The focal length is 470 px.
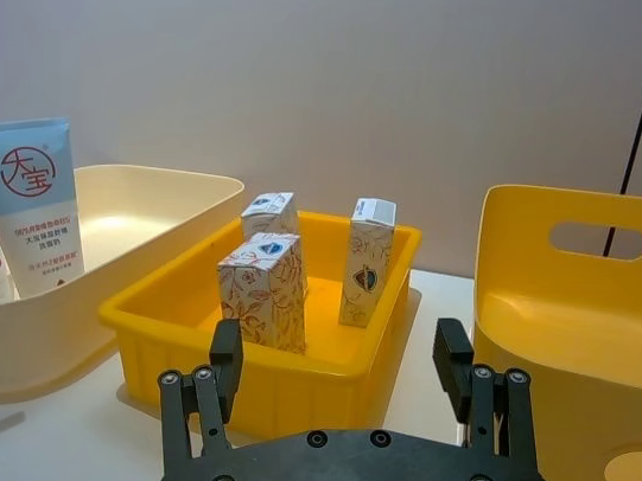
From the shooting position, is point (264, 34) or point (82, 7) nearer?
point (264, 34)

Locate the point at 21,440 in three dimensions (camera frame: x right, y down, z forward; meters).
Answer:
(-0.188, 0.126, 0.286)

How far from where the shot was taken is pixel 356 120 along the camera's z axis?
0.502 m

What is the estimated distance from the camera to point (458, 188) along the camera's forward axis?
0.492 m

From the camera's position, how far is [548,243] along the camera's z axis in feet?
1.447

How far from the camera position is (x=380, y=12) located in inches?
17.94

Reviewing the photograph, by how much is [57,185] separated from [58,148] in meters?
0.029

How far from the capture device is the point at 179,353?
278 millimetres

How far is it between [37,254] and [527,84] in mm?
451

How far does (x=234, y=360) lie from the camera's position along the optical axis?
158mm

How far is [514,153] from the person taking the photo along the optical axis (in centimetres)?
46.1

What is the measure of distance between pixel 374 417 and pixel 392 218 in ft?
0.507

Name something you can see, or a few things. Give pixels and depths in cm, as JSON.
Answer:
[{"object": "cartons", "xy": [264, 292], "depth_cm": 29.0}, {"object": "large yellow bin", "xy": [593, 313], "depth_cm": 44.0}]

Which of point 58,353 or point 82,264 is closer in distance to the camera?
point 58,353

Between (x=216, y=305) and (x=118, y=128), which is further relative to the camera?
(x=118, y=128)

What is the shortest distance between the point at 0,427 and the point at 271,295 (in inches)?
7.73

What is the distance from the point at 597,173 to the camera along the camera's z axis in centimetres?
44.3

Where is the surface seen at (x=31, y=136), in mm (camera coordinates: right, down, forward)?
(-219, -79, 345)
